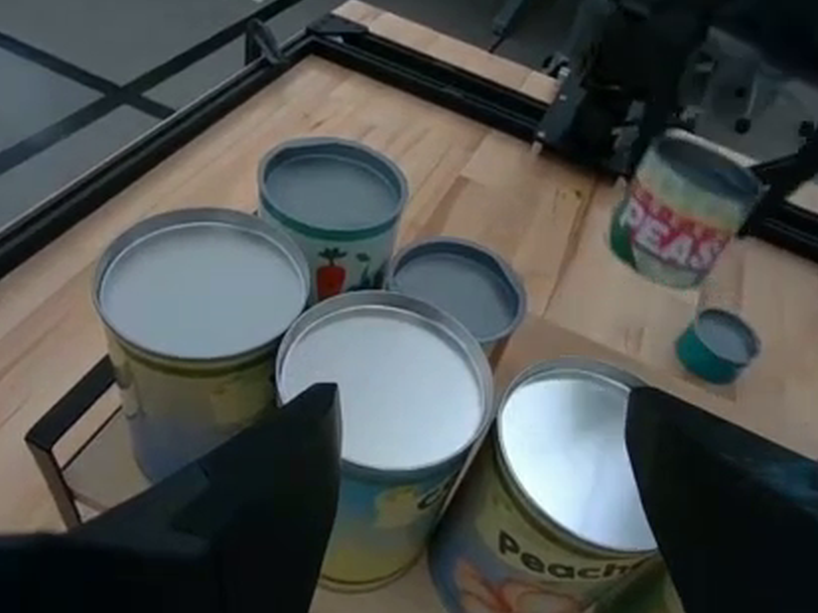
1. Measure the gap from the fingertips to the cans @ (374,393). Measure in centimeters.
Approx. 7.6 centimeters
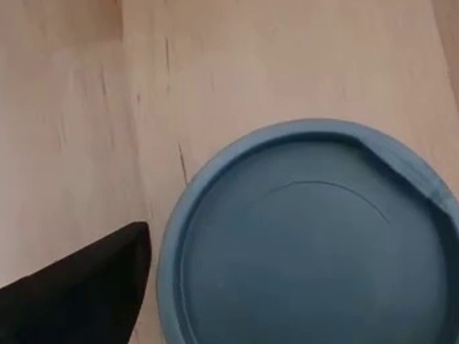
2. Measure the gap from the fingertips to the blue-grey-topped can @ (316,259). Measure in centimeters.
Approx. 2.6 centimeters
